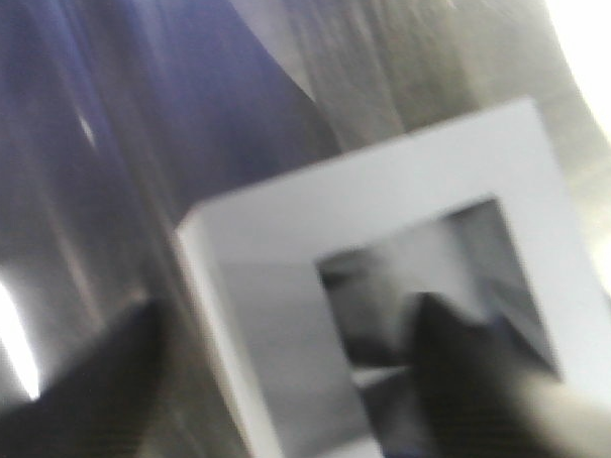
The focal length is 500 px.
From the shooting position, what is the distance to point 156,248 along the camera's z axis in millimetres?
189

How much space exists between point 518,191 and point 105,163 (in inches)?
5.61

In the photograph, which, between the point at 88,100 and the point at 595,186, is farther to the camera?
the point at 595,186

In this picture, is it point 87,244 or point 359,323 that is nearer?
point 359,323

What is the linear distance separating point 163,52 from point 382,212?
122 millimetres

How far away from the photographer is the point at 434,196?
134 mm

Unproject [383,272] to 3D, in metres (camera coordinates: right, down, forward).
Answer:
(0.021, 0.012, 0.135)

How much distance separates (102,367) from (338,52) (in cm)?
16.8

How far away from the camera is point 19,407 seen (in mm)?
73

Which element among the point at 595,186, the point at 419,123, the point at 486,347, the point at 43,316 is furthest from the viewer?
the point at 595,186

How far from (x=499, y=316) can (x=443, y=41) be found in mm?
145

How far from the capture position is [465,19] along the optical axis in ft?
0.780

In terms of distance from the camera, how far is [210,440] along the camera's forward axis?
18.8 cm

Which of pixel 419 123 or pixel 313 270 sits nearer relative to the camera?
pixel 313 270

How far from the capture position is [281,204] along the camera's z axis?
12.2cm

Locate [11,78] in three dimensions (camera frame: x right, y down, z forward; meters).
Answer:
(-0.108, -0.056, 0.179)

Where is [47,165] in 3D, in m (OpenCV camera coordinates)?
(-0.094, -0.023, 0.180)

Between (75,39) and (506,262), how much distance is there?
0.172m

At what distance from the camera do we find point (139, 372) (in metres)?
0.121

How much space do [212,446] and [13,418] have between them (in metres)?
0.132

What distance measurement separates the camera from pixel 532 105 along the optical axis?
140mm

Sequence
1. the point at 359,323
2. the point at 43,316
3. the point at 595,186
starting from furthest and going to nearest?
the point at 595,186
the point at 43,316
the point at 359,323

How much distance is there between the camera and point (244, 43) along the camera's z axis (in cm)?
20.6
